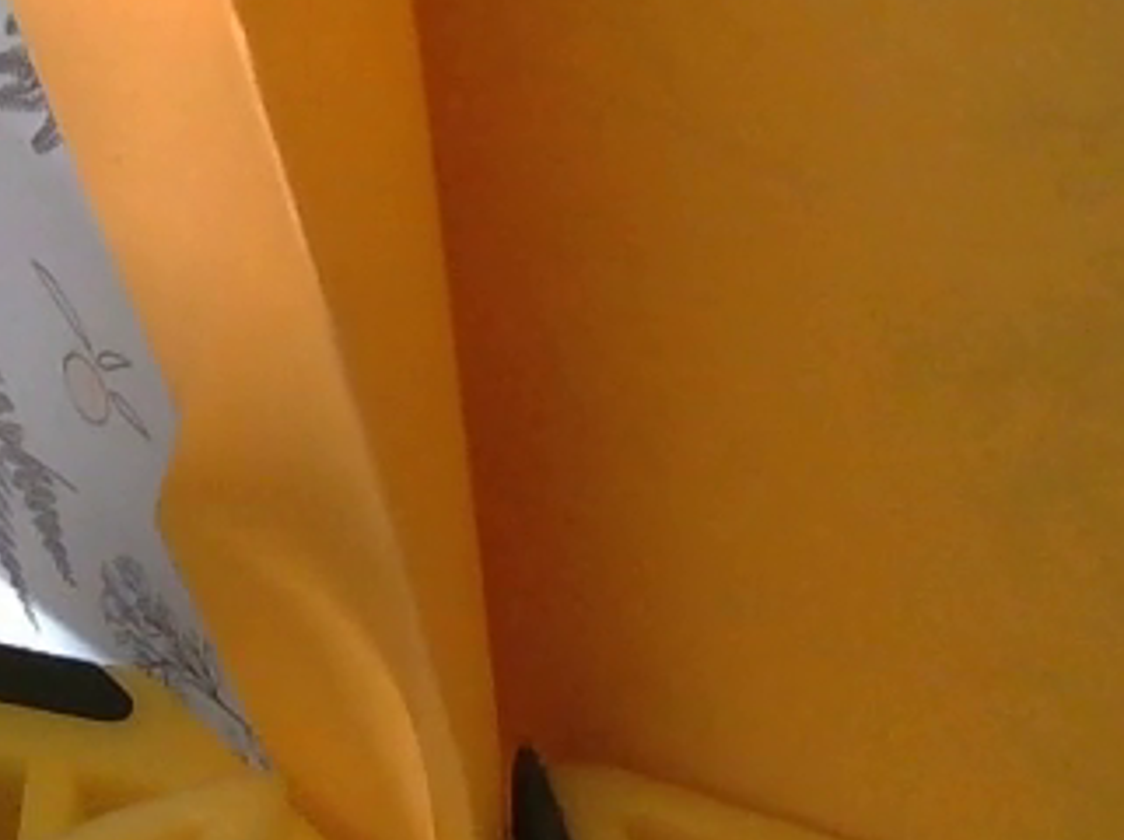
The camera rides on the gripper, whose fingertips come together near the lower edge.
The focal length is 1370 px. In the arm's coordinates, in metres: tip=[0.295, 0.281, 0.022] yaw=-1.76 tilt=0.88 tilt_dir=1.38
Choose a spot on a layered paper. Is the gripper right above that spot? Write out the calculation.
Layered paper: at (950, 169)
Going straight down, the gripper lands at: (507, 766)
Gap right in the picture ≈ 0.026 m
Gap up in the picture ≈ 0.052 m
Picture right, in the arm's axes = (cos(yaw), sin(yaw)) = (cos(-1.76), sin(-1.76)) = (-0.188, -0.982)
Picture up, in the arm's axes = (-sin(yaw), cos(yaw)) = (0.982, -0.188)
Move = gap right × picture right + gap up × picture up = 0.026 × (-0.188, -0.982) + 0.052 × (0.982, -0.188) = (0.046, -0.035) m
Target = tip + move = (0.295, 0.281) + (0.046, -0.035) = (0.341, 0.246) m
Length of the move = √(0.046² + (-0.035)²) = 0.058 m
Lined up (within 0.02 m)? 0.058 ≥ 0.02, so no
